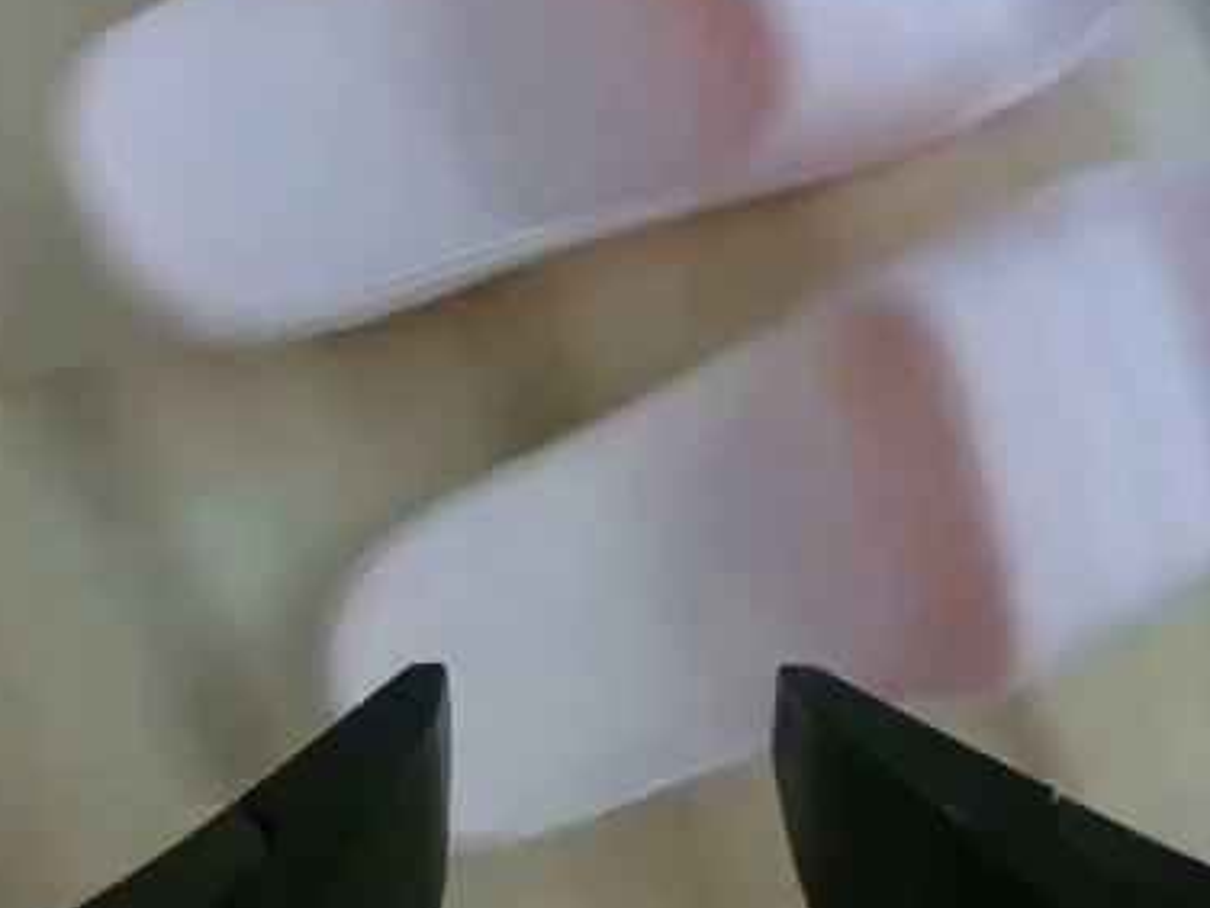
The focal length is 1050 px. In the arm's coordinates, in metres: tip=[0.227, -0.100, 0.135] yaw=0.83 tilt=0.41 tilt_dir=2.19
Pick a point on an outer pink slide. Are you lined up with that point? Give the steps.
Outer pink slide: at (989, 442)
Going straight down, the gripper lands at: (530, 631)
Offset right in the picture ≈ 0.087 m
Offset up in the picture ≈ 0.040 m
Picture right, in the arm's axes = (cos(yaw), sin(yaw)) = (cos(0.83), sin(0.83)) = (0.675, 0.738)
Picture up, in the arm's axes = (-sin(yaw), cos(yaw)) = (-0.738, 0.675)
Move = offset right × picture right + offset up × picture up = 0.087 × (0.675, 0.738) + 0.040 × (-0.738, 0.675) = (0.029, 0.091) m
Target = tip + move = (0.227, -0.100) + (0.029, 0.091) = (0.256, -0.009) m
Distance to move = √(0.029² + 0.091²) = 0.096 m
Lined up (within 0.02 m)? 0.096 ≥ 0.02, so no
